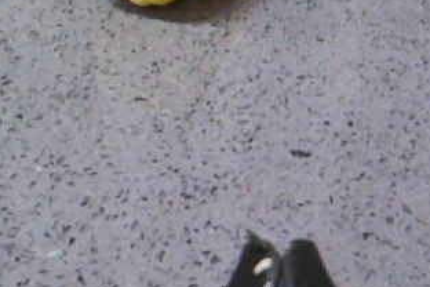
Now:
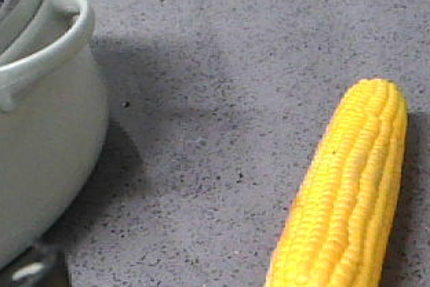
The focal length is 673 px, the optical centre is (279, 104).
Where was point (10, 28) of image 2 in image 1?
out of view
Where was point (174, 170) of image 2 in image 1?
out of view
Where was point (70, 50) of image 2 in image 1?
out of view
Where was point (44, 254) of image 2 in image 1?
on the gripper
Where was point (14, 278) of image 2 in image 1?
on the gripper
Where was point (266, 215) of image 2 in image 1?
out of view
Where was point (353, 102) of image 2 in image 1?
out of view
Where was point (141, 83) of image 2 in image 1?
out of view
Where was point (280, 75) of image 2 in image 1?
out of view
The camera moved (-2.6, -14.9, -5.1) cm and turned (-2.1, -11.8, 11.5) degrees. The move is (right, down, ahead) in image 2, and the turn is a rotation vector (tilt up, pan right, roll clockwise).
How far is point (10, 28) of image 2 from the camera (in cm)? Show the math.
In image 1: out of view, so can't triangulate
Depth by eye ≈ 33.4 cm
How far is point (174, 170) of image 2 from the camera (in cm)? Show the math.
In image 1: out of view, so can't triangulate
Depth by eye ≈ 42.4 cm
